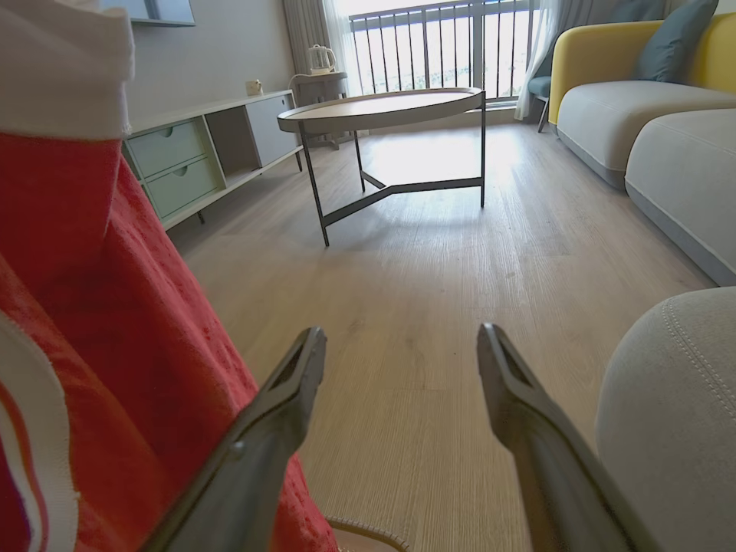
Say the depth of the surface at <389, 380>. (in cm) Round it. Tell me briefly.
The surface at <389, 380> sits 82 cm from the camera.

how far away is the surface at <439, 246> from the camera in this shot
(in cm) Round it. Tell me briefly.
The estimated depth of the surface at <439, 246> from the camera is 133 cm.

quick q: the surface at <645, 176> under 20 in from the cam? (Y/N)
N

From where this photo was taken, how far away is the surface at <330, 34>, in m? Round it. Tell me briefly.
The camera sees the surface at <330, 34> at a depth of 2.99 m.

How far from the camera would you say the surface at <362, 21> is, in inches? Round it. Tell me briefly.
Along the camera's viewing axis, the surface at <362, 21> is 121 in out.

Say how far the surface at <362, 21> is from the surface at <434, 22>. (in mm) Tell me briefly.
From the surface at <362, 21> to the surface at <434, 22> it is 592 mm.

